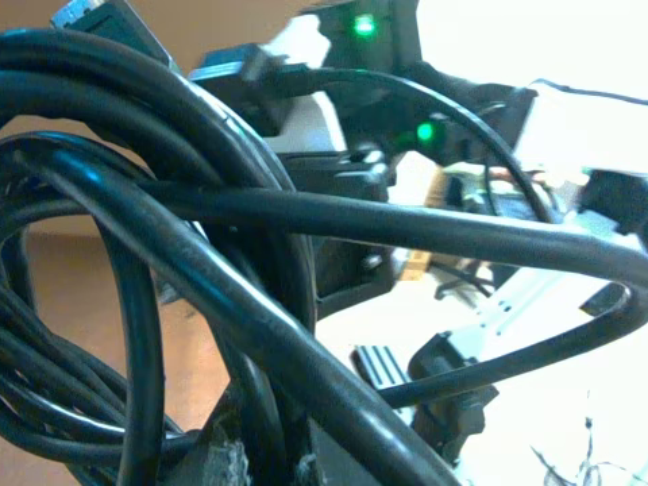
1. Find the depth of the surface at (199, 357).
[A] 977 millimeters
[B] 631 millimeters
[B] 631 millimeters
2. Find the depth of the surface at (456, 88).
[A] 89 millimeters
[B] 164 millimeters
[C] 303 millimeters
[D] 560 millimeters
[C] 303 millimeters
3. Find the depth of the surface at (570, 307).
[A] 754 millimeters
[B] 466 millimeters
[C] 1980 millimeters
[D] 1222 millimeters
[B] 466 millimeters
